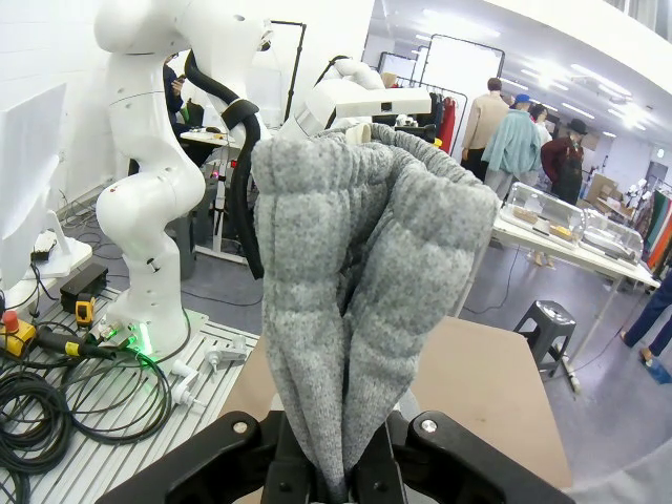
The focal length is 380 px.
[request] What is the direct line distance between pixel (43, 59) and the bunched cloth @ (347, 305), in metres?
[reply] ~3.037 metres
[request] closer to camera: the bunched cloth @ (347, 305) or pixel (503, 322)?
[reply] the bunched cloth @ (347, 305)
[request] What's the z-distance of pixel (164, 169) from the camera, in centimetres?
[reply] ~67.7 centimetres
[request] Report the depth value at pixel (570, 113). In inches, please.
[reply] ~184.0 inches
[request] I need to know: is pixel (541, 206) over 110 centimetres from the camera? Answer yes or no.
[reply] yes
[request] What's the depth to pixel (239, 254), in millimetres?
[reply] ~2691 millimetres
